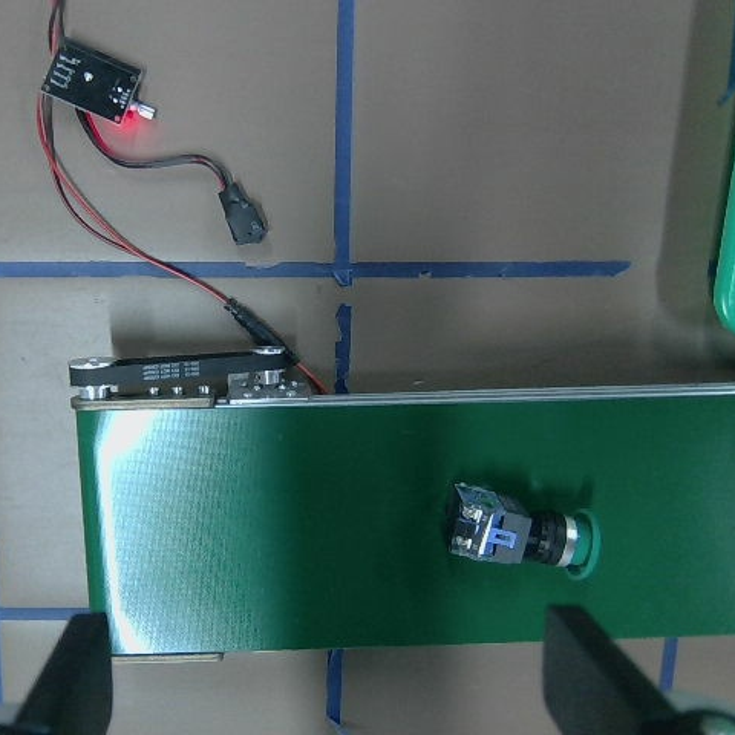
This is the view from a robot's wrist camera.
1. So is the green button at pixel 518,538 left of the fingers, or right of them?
right
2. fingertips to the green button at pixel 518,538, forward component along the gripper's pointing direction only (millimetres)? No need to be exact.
228 millimeters
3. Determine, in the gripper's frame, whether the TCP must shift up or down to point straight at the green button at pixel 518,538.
down
